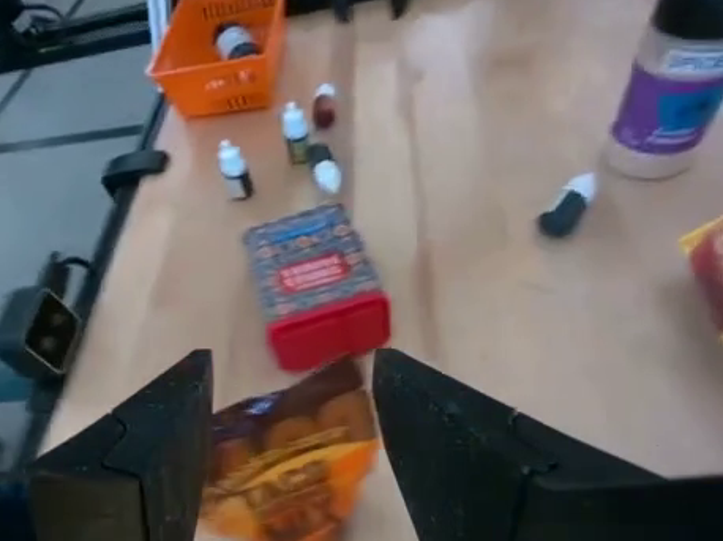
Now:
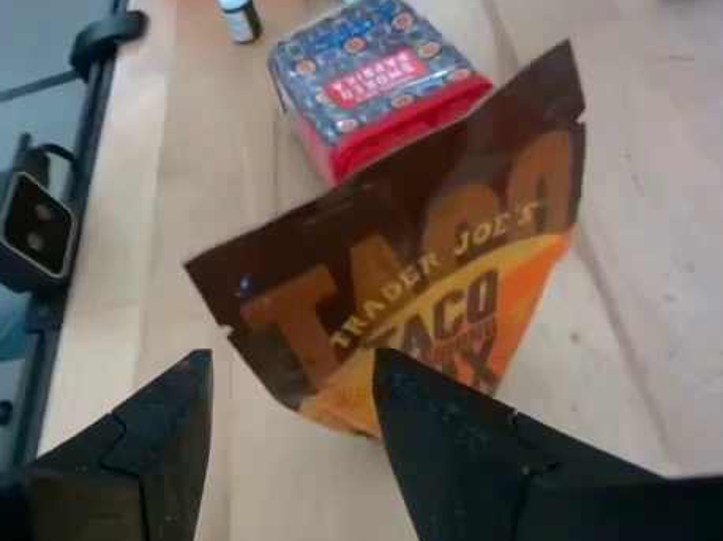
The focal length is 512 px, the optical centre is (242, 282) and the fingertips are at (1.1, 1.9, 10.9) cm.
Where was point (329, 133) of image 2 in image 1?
[270, 311]
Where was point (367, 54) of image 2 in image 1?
[310, 251]
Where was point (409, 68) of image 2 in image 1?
[336, 270]
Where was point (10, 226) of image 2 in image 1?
[31, 334]
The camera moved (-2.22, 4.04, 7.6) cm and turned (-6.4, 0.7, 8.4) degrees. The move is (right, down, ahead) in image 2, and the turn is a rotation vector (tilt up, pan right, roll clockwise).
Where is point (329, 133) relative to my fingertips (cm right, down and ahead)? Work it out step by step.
Same point in image 1: (270, 311)
Lens distortion: small
Corrected for the turn = (270, 311) rotated by (6.4, -0.7, -8.4) degrees = (263, 250)
Shift in y = 250 - 133 = 117 px
Pixels from centre = 250 - 282 = -32 px
Depth = (focal length * move down - pixels from centre * move ahead) / shift = (512 * 4.04 - (-32) * 7.6) / 117 = (2068.48 - (-243.2)) / 117 = 2311.68 / 117 = 19.8 cm
Right of the camera = (x - centre x) * depth / focal length = (329 - 242) * 19.8 / 512 = 3.4 cm
Down from the camera = (y - centre y) * depth / focal length = (133 - 282) * 19.8 / 512 = -5.8 cm
From the fingertips = (right, down, depth) - fingertips = (3.4, -5.8, 19.8) - (1.1, 1.9, 10.9) = (2.3, -7.7, 8.9) cm
Between the fingers? no
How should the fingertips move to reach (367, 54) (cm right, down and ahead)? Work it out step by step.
Same point in image 1: (310, 251)
Lens distortion: small
Corrected for the turn = (310, 251) rotated by (6.4, -0.7, -8.4) degrees = (295, 184)
Shift in y = 184 - 54 = 130 px
Pixels from centre = 184 - 282 = -98 px
Depth = (focal length * move down - pixels from centre * move ahead) / shift = (512 * 4.04 - (-98) * 7.6) / 130 = (2068.48 - (-744.8)) / 130 = 2813.28 / 130 = 21.6 cm
Right of the camera = (x - centre x) * depth / focal length = (367 - 242) * 21.6 / 512 = 5.3 cm
Down from the camera = (y - centre y) * depth / focal length = (54 - 282) * 21.6 / 512 = -9.6 cm
From the fingertips = (right, down, depth) - fingertips = (5.3, -9.6, 21.6) - (1.1, 1.9, 10.9) = (4.2, -11.5, 10.7) cm
Between the fingers? no
